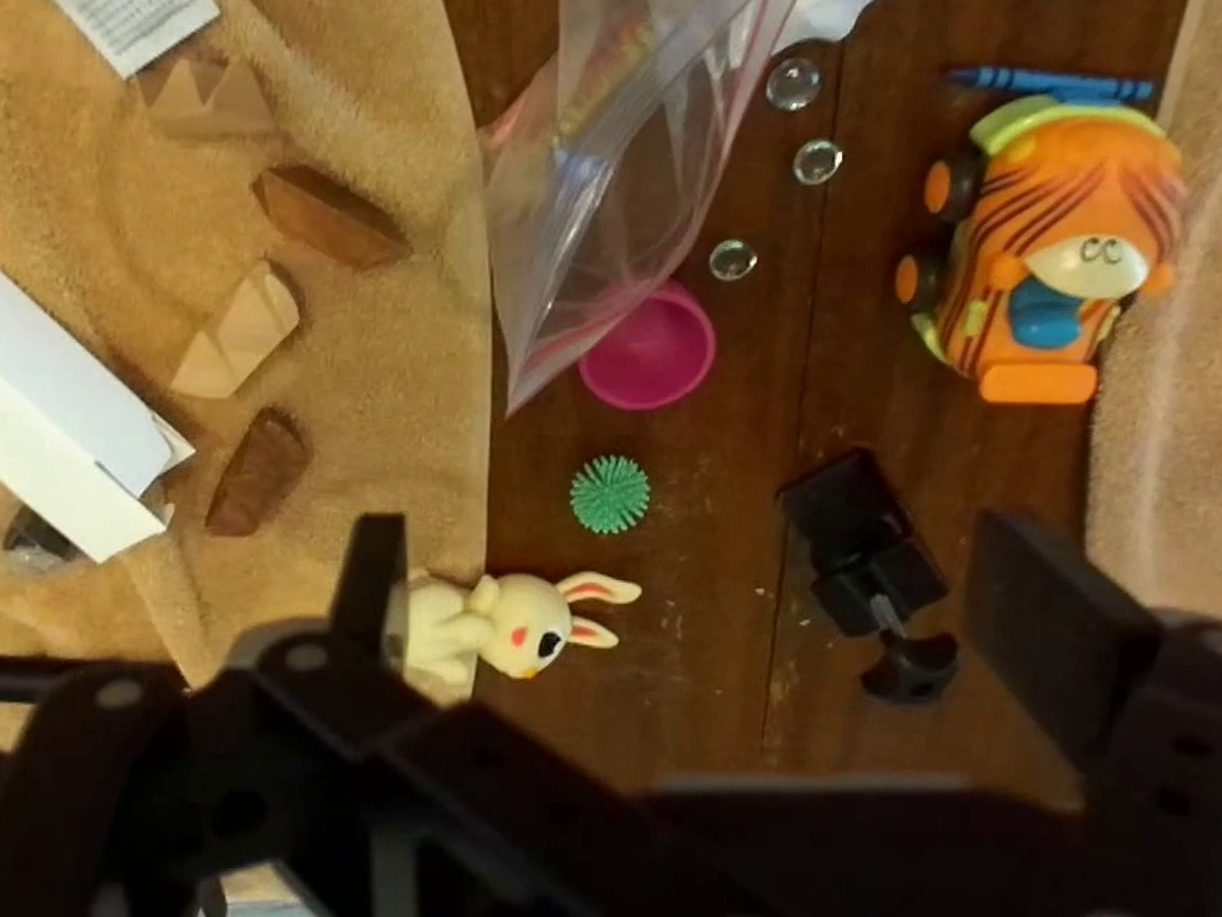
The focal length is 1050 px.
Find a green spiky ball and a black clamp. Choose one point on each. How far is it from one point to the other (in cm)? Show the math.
Green spiky ball: at (613, 481), depth ≈ 50.8 cm
Black clamp: at (874, 584), depth ≈ 48.9 cm
Difference across the image ≈ 12.8 cm
Depth difference = 50.8 − 48.9 = 1.9 cm
Distance = √(difference across the image² + depth difference²) = √(12.8² + 1.9²) = 12.9 cm
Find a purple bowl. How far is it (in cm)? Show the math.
Location: (644, 366)
Edges: (605, 402), (704, 313)
Apparent size = √((704 − 605)² + (402 − 313)²) = 133 px
Actual size ≈ 5.8 cm
Distance from the camera = focal length × actual size ÷ apparent size = 1050 × 5.8 ÷ 133 = 45.8 cm
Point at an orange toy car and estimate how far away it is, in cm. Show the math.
Location: (1059, 194)
Edges: (933, 167), (1128, 300)
Apparent size = √((1128 − 933)² + (300 − 167)²) = 236 px
Actual size ≈ 9.0 cm
Distance from the camera = focal length × actual size ÷ apparent size = 1050 × 9.0 ÷ 236 = 40.0 cm
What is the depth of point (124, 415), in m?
0.433
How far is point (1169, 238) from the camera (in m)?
0.404
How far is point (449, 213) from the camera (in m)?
0.437
